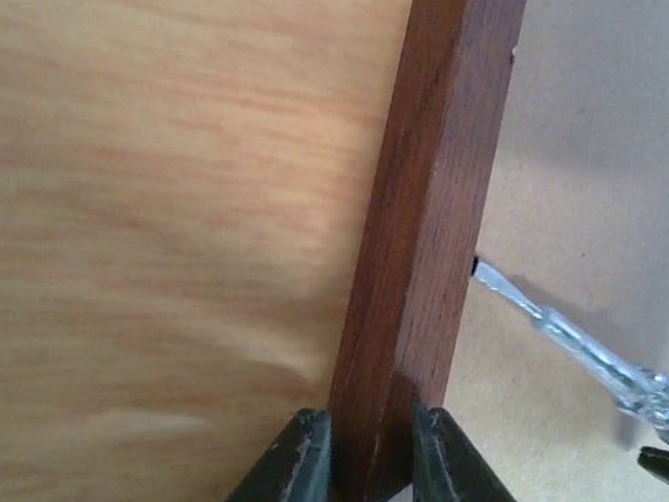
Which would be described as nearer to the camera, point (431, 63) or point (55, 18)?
point (55, 18)

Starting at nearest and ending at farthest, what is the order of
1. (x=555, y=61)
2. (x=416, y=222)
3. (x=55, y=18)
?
(x=55, y=18)
(x=416, y=222)
(x=555, y=61)

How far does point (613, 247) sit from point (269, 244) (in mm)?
99

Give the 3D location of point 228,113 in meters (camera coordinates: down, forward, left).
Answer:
(-0.021, 0.085, 0.016)

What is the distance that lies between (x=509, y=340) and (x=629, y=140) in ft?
0.221

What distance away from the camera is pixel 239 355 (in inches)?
3.56

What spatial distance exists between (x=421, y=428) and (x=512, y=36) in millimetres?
72

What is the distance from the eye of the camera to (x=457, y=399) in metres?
0.111

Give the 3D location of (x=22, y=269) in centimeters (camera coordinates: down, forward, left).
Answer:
(0.2, 7.2, 4.0)

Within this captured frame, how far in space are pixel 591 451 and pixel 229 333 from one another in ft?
0.371

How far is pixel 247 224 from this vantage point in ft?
0.291

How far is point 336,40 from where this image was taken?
94mm

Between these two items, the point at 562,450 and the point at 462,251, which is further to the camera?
the point at 562,450

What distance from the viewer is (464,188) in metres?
0.095

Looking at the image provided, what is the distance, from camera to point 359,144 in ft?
0.325

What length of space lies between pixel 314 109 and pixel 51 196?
43 mm

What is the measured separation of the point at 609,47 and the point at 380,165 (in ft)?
0.244

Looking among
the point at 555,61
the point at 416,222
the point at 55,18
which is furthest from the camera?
the point at 555,61

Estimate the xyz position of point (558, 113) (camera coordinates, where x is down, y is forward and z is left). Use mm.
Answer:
(-32, 119, -51)

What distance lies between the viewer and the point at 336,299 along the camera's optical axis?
100 millimetres

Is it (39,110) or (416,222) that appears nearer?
(39,110)

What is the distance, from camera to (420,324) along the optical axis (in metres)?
0.093

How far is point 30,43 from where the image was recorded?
6.9 centimetres
